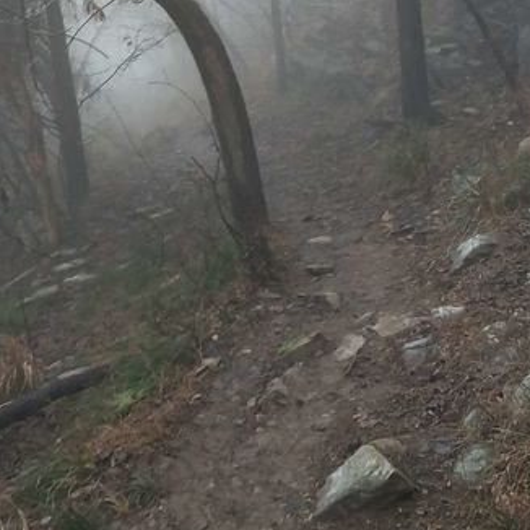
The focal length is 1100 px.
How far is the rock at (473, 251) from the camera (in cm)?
665.2
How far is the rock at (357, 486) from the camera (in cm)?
426.2
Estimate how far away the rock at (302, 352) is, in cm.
608.6
